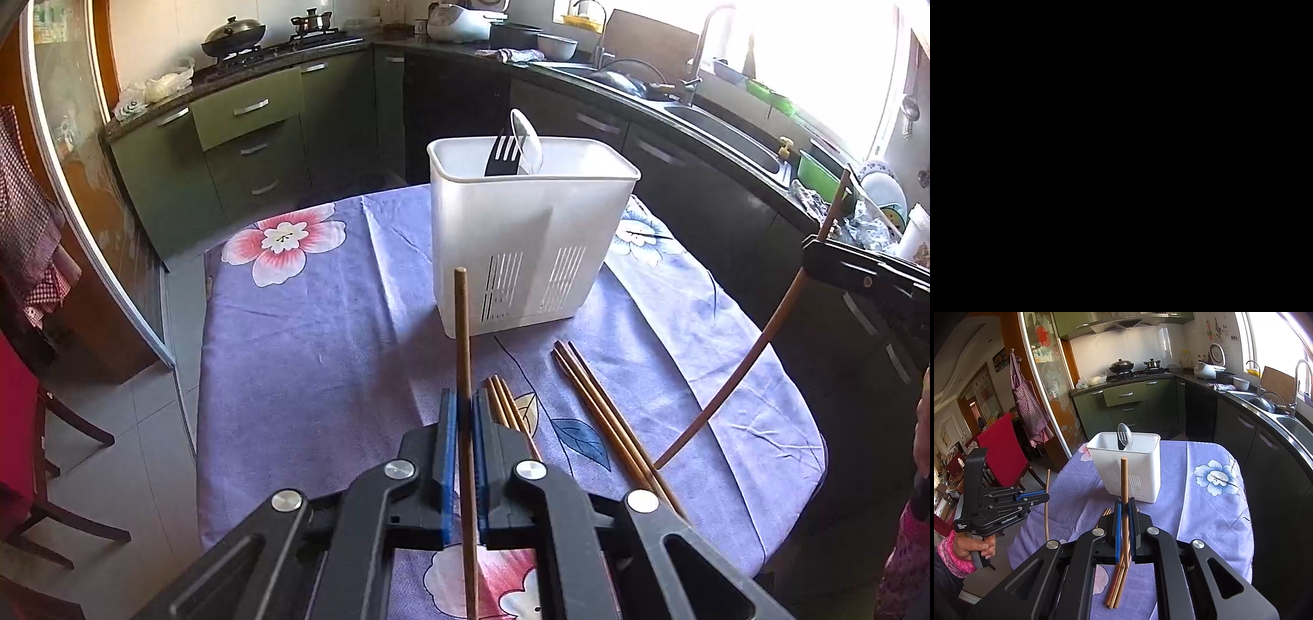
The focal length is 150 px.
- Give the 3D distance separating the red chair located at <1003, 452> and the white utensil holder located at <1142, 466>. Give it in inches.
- Looks like 49.0 in.
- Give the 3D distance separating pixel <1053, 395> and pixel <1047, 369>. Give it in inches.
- Looks like 12.2 in.
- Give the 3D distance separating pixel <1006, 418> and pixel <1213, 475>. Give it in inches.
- Looks like 56.4 in.
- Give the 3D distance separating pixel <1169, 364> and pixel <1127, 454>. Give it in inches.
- Looks like 88.0 in.
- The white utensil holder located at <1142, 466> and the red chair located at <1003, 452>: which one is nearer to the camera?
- The white utensil holder sits closer.
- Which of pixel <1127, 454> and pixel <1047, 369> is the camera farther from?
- Pixel <1047, 369> is farther.
